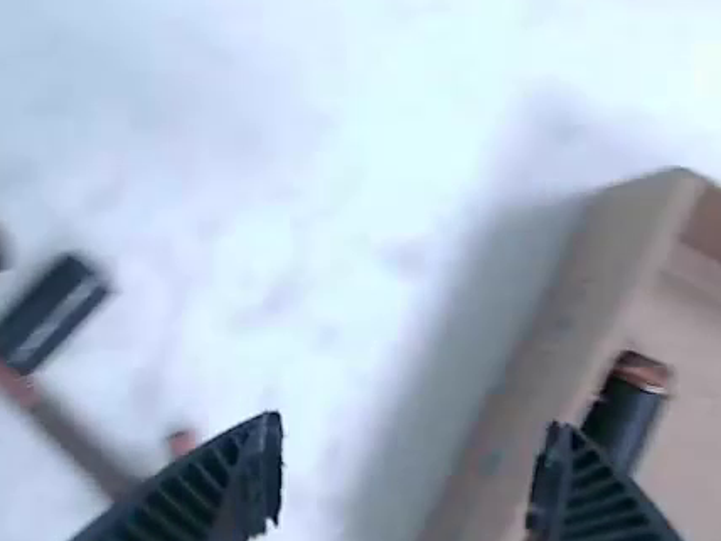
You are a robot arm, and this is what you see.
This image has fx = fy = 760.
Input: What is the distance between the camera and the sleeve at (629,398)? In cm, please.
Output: About 21.4cm.
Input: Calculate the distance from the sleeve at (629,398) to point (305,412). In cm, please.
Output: About 9.3cm.
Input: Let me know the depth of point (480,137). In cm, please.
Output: About 23.1cm.
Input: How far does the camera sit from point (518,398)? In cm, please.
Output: About 21.0cm.
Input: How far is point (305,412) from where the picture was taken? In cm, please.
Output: About 22.8cm.
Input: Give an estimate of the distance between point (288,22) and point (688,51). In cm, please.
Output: About 12.0cm.
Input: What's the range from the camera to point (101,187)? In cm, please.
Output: About 21.9cm.
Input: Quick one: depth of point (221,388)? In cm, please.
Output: About 22.5cm.
